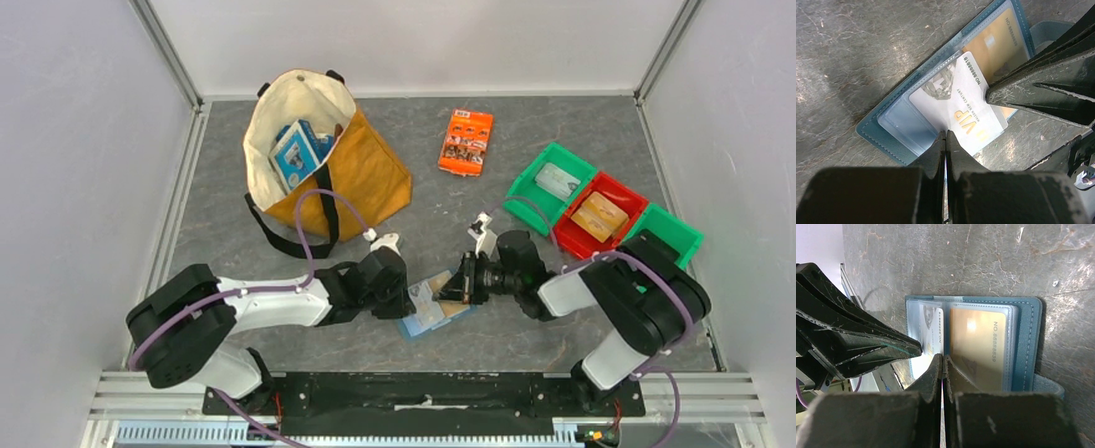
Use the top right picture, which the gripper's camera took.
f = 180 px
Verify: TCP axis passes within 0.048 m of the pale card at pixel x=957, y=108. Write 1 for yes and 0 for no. 1
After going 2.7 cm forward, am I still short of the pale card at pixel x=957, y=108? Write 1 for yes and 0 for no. 0
